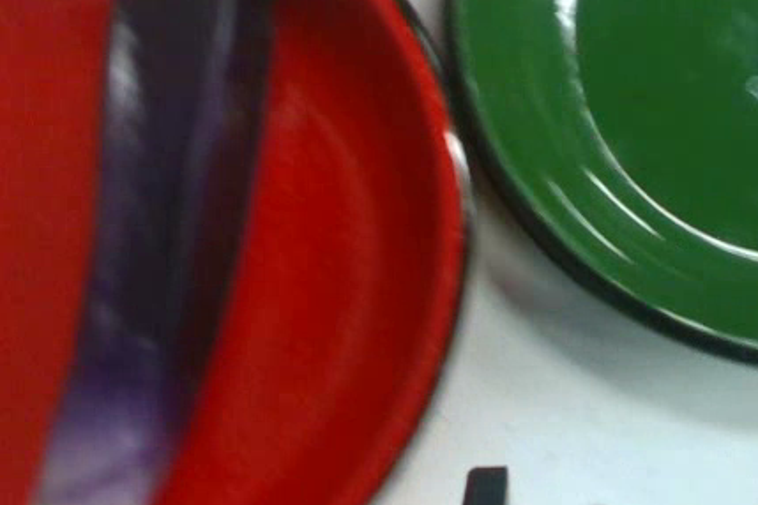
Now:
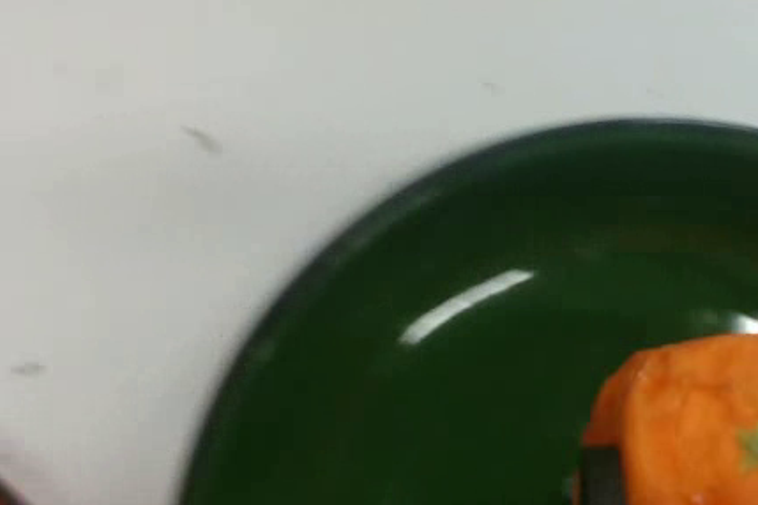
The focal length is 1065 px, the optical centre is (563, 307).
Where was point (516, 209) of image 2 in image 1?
out of view
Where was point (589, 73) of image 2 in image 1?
out of view
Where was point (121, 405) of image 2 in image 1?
out of view
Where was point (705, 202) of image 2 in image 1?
out of view
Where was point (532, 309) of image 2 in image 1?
out of view
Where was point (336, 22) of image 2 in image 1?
out of view
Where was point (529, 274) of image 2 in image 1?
out of view
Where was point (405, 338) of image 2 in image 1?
out of view
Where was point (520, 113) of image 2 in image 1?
out of view
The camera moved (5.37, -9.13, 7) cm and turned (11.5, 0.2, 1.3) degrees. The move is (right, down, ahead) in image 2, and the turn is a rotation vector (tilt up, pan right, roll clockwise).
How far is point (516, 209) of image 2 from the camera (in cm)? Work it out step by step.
Match in image 1: out of view, so can't triangulate
Estimated depth ≈ 28.2 cm
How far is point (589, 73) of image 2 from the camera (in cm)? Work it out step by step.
Match in image 1: out of view, so can't triangulate
Estimated depth ≈ 32.0 cm
